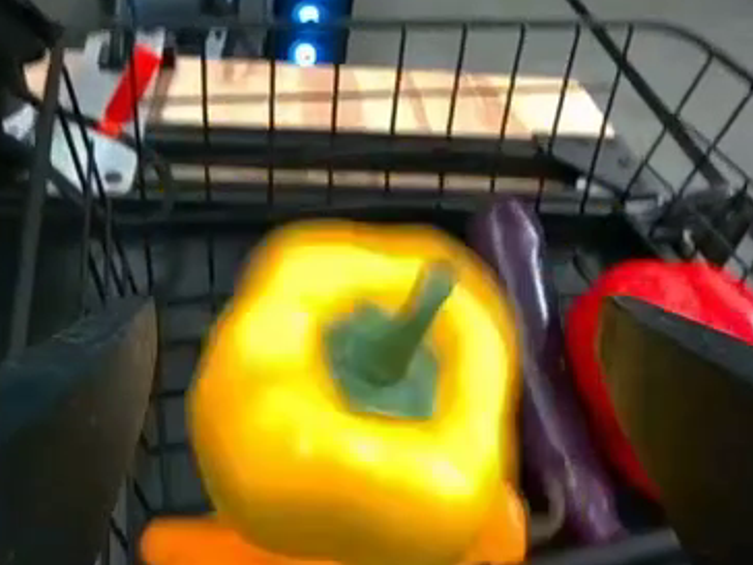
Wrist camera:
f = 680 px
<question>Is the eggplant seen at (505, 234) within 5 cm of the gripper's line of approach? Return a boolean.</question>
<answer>false</answer>
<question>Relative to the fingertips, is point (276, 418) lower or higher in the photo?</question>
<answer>lower</answer>
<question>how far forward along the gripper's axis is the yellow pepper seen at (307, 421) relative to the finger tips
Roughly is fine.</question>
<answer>around 5 cm</answer>
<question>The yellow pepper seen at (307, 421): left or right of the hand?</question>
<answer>left</answer>
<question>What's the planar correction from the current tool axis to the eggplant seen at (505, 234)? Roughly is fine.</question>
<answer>7 cm to the right, 6 cm down</answer>
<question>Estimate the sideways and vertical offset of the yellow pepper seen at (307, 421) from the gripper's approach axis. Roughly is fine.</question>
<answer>2 cm to the left, 6 cm down</answer>
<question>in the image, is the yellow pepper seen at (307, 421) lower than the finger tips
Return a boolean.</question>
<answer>true</answer>
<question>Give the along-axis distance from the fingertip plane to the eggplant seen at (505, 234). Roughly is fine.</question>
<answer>around 19 cm</answer>
